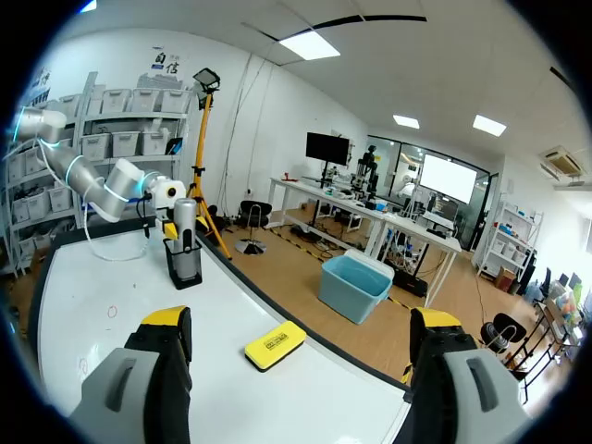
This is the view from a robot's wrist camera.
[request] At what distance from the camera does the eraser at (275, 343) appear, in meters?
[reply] 0.280 meters
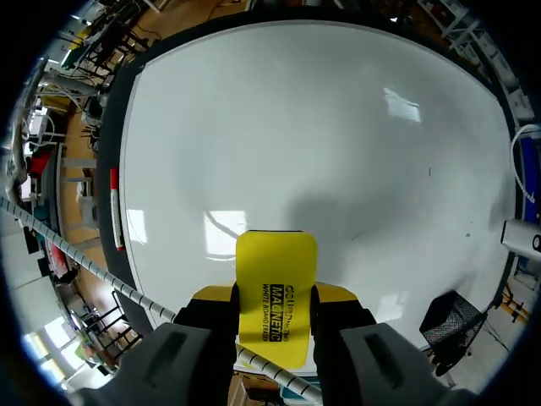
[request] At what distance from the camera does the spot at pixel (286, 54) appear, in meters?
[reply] 0.163 meters
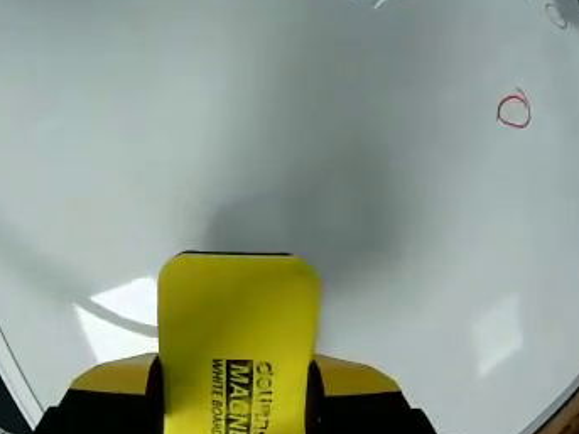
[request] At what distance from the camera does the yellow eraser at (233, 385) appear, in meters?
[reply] 0.094 meters
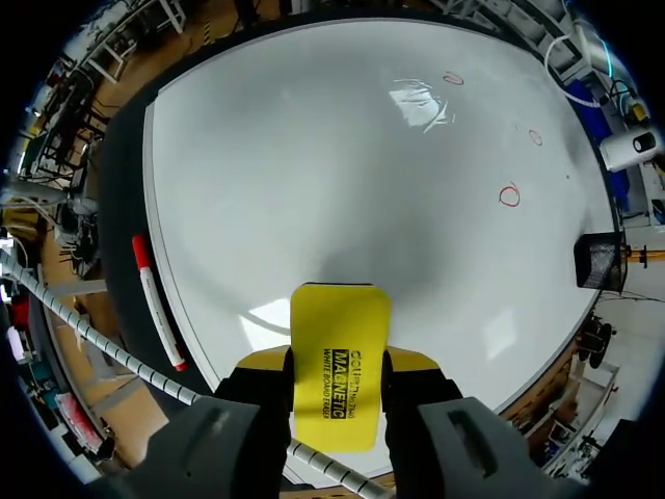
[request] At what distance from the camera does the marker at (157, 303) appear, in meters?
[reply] 0.160 meters
